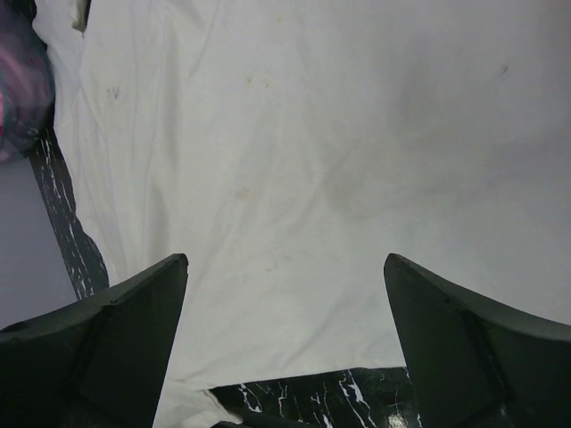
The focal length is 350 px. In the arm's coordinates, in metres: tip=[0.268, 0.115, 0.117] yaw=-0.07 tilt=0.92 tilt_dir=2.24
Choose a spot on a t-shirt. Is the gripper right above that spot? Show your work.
T-shirt: at (312, 134)
Where the gripper would land: (393, 218)
Offset right in the picture ≈ -0.061 m
Offset up in the picture ≈ 0.053 m
Picture right, in the arm's axes = (cos(yaw), sin(yaw)) = (cos(-0.07), sin(-0.07)) = (0.998, -0.070)
Picture up, in the arm's axes = (-sin(yaw), cos(yaw)) = (0.070, 0.998)
Move = offset right × picture right + offset up × picture up = -0.061 × (0.998, -0.070) + 0.053 × (0.070, 0.998) = (-0.057, 0.057) m
Goal = tip + move = (0.268, 0.115) + (-0.057, 0.057) = (0.211, 0.172) m
Distance to move = √((-0.057)² + 0.057²) = 0.081 m
Lined up (within 0.02 m)? 0.081 ≥ 0.02, so no
